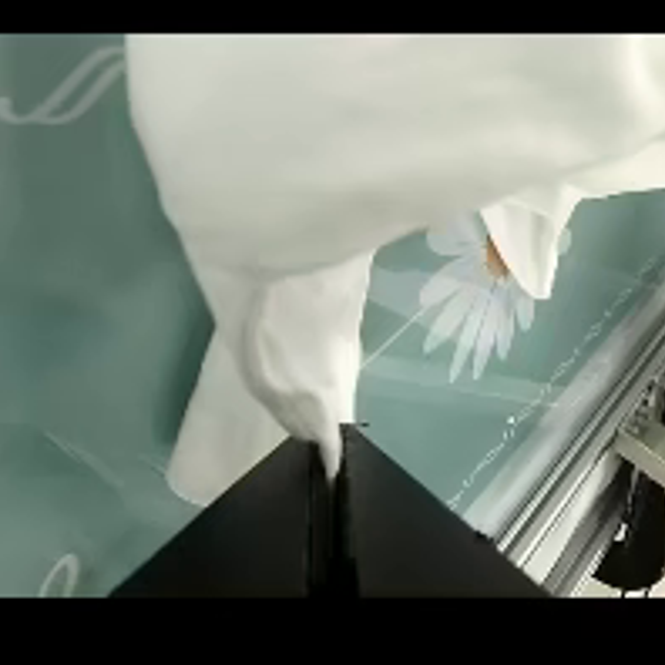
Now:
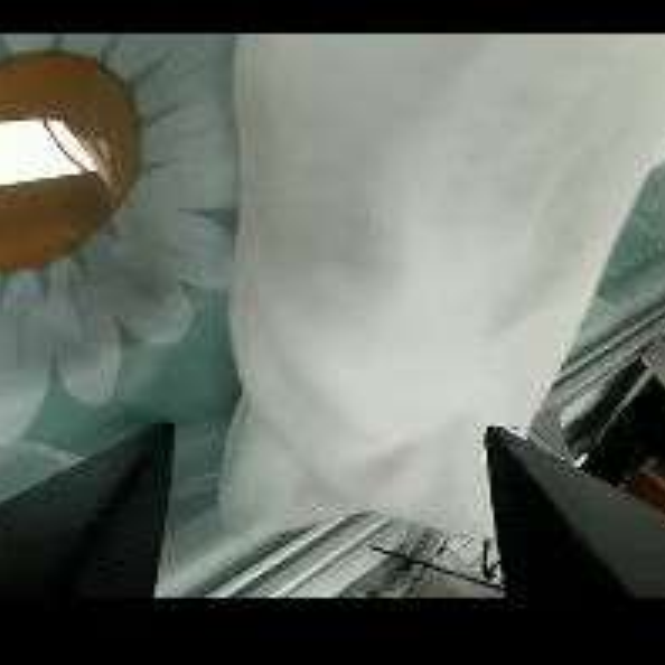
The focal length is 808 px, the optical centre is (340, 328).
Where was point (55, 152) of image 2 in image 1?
out of view
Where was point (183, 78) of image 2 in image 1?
out of view
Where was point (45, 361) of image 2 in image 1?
out of view
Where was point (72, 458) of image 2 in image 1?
out of view
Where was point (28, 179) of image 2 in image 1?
out of view
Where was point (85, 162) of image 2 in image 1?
out of view
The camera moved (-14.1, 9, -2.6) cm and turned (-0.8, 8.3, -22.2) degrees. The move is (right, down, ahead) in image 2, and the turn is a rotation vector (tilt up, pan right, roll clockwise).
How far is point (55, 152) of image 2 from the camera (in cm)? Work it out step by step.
Same point in image 1: out of view, so can't triangulate
Estimated depth ~ 12.6 cm
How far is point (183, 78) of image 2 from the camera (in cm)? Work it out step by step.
Same point in image 1: out of view, so can't triangulate
Estimated depth ~ 13.5 cm
